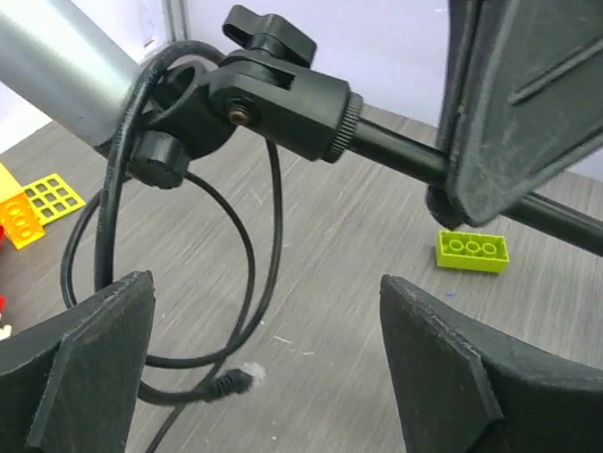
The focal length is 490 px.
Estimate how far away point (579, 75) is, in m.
0.138
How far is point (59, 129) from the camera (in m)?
0.643
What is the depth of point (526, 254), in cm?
49.8
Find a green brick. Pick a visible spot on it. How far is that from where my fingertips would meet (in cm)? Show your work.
Where the fingertips would meet: pixel (265, 285), depth ≈ 14.9 cm
Green brick: pixel (469, 251), depth ≈ 47.5 cm
Ahead = object depth − fingertip depth = 47.5 − 14.9 = 32.6 cm
Right of the fingertips ≈ 19.3 cm
Down from the fingertips ≈ 0.6 cm
Straight-line distance = √(ahead² + right² + down²) = √(32.6² + 19.3² + 0.6²) = 37.9 cm
